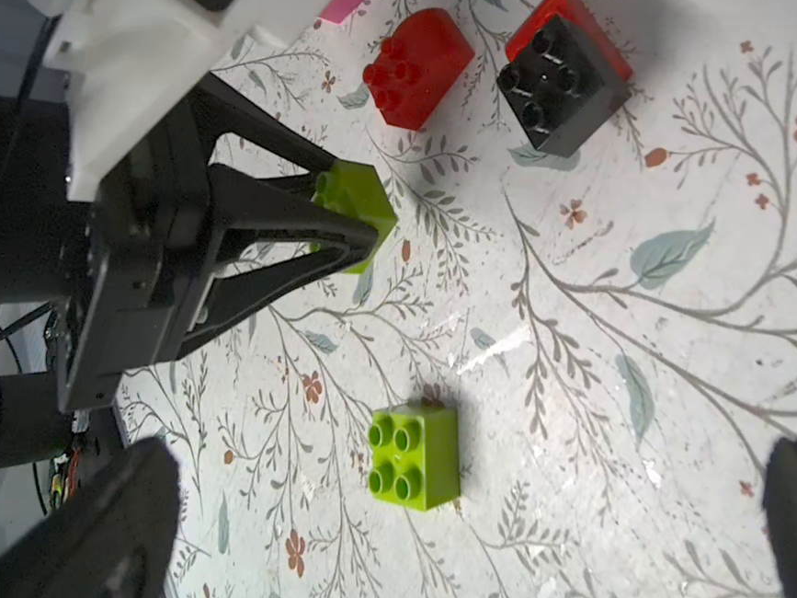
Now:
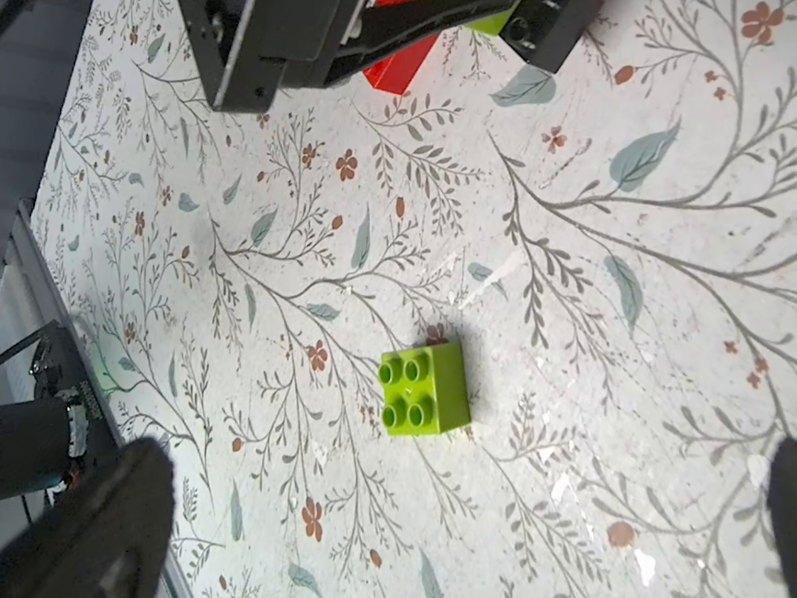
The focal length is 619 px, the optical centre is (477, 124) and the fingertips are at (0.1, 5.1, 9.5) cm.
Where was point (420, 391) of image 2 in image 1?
[409, 461]
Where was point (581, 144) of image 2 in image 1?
[601, 225]
